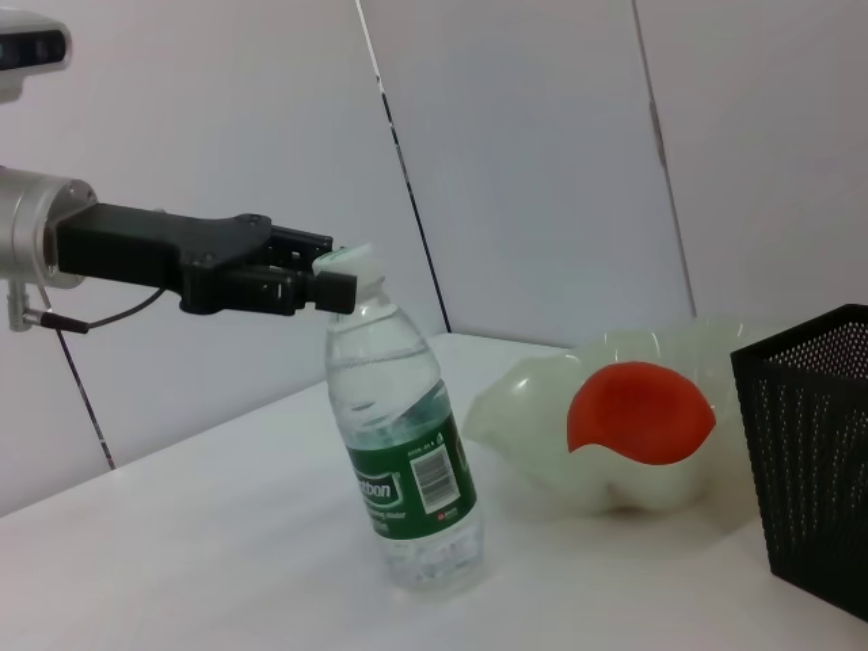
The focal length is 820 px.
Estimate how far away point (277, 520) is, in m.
0.589
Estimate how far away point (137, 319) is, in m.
0.832
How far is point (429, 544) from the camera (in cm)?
42.4
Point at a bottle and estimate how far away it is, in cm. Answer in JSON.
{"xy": [387, 392], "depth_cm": 41.3}
